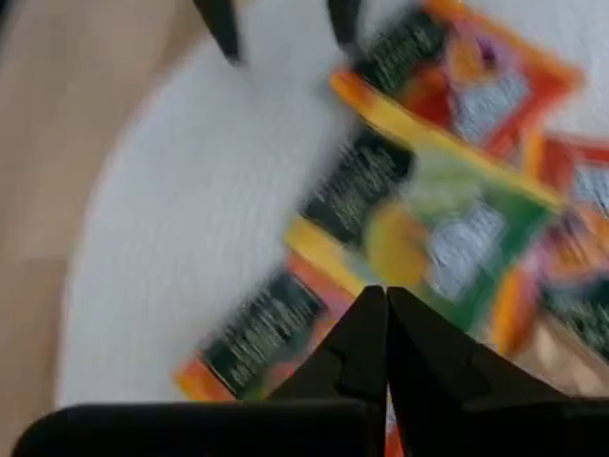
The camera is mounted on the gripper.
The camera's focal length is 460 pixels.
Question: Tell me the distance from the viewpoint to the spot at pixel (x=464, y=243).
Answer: Estimated at 149 mm.

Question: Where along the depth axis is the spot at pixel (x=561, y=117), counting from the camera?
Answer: Around 157 mm.

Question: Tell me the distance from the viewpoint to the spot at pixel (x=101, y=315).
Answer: Depth: 183 mm.

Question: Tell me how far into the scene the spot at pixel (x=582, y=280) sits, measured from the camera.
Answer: Roughly 134 mm from the viewpoint.

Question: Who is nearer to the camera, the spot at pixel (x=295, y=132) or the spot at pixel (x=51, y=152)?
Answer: The spot at pixel (x=295, y=132) is closer to the camera.

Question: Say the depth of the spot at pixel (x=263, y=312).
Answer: Looks like 161 mm.

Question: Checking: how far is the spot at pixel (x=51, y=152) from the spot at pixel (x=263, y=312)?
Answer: Best guess: 137 mm.

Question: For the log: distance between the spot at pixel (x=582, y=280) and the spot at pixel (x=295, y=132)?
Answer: Straight line: 118 mm.

